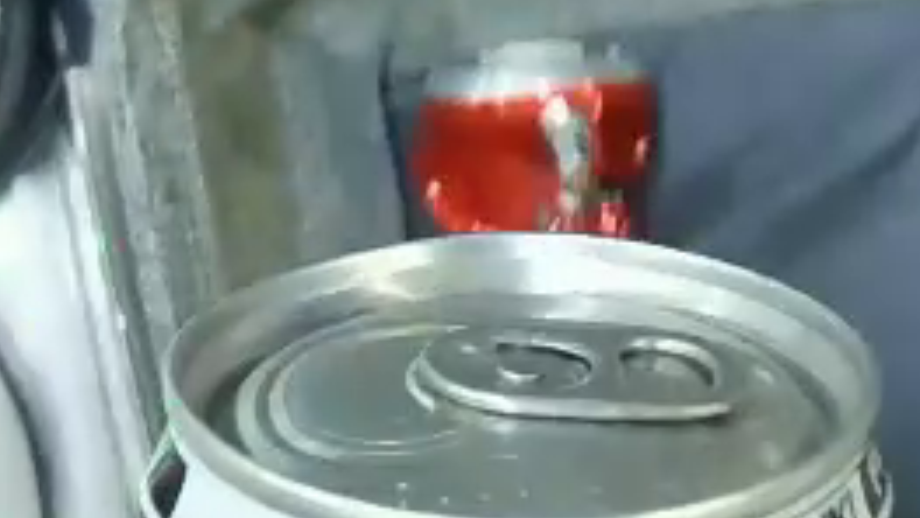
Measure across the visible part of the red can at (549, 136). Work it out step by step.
Physical size ≈ 5.3 cm
Endpoints: (407, 134), (655, 139)
Size in the image = sqrt((655 - 407)^2 + (139 - 134)^2) = 248 px
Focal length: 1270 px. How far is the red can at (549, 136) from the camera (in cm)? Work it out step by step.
Depth = focal length * physical size / size in the image = 1270 * 5.3 / 248 = 27.1 cm
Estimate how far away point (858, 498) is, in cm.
10.7
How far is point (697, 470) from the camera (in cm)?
10.4
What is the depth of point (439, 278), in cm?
14.2
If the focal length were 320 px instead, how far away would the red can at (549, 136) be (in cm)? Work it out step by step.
Depth = focal length * physical size / size in the image = 320 * 5.3 / 248 = 6.8 cm
